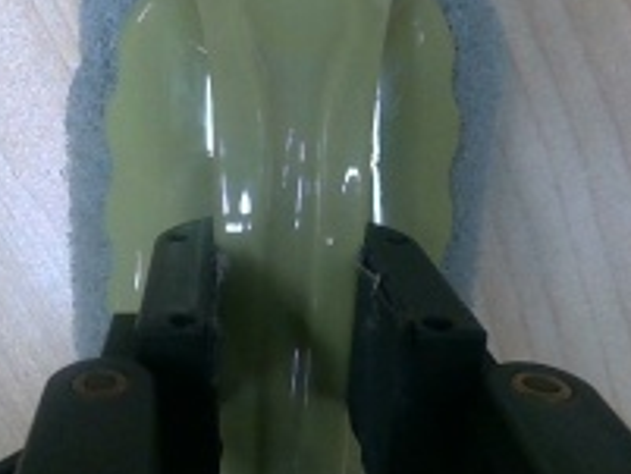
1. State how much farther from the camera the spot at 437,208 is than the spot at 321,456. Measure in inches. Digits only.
0.8
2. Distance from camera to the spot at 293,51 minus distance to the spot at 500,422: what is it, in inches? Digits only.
0.9
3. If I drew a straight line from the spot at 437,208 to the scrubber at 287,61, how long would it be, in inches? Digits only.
1.6
